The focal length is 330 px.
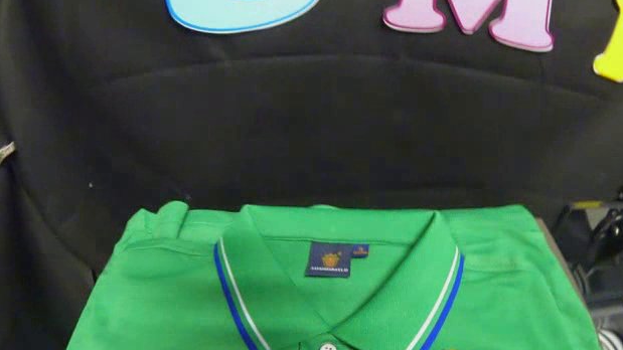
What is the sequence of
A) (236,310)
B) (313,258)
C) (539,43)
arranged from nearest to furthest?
(236,310), (313,258), (539,43)

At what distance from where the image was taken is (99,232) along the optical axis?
0.853 meters

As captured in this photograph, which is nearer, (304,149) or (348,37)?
(348,37)

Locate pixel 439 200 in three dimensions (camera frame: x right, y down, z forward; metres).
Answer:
(0.326, 0.070, 0.800)

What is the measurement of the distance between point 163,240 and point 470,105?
647mm

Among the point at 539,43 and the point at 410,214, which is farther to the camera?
the point at 539,43

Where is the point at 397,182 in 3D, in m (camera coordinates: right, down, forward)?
(0.202, 0.018, 0.768)

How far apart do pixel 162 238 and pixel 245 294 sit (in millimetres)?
100

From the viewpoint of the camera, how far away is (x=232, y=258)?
8.26 inches

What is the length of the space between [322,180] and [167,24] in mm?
525

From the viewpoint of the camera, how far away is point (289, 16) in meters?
0.533

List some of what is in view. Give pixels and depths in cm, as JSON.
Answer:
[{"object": "folded green polo shirt", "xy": [353, 325], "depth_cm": 15.8}]

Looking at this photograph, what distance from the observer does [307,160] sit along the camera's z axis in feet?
2.402

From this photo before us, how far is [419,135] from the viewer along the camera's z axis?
2.263 feet

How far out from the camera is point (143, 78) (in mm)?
587

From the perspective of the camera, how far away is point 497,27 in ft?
1.715

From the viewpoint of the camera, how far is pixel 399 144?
706 millimetres

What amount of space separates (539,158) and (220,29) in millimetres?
808
